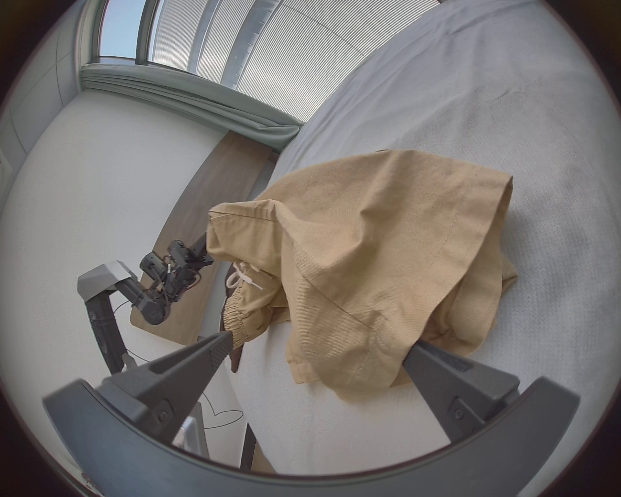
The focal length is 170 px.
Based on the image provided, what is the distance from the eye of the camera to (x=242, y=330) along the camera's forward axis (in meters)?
0.236

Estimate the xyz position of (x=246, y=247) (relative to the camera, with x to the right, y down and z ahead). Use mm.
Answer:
(-87, -1, 220)

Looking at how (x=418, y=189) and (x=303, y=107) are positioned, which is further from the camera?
(x=303, y=107)

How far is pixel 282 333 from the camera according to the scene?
0.247 m

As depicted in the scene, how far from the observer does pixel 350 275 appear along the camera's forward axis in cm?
9.1

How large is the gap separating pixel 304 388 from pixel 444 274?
7.45 inches

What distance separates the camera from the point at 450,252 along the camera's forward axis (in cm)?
6.8

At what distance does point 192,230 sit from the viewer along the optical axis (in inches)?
33.03

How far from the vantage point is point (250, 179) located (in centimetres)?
110.9

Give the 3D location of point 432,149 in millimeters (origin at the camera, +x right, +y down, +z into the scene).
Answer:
(120, -98, 128)

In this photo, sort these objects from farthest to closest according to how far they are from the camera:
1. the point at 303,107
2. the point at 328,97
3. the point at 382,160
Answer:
the point at 303,107 → the point at 328,97 → the point at 382,160

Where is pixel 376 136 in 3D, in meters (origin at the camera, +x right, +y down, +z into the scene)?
(0.102, -0.174, 0.220)

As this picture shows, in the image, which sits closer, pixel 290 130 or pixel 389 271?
pixel 389 271

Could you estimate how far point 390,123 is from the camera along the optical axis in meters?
0.199

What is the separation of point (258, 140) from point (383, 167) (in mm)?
1345

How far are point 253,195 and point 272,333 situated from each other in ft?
3.358

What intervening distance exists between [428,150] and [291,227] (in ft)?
0.514

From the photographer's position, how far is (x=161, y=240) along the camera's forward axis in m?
0.735

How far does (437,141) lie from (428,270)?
142 millimetres

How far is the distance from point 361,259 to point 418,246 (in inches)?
1.30

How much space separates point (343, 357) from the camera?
3.00 inches

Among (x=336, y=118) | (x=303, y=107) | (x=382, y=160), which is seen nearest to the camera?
(x=382, y=160)

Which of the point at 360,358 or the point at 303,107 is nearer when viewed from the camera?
the point at 360,358
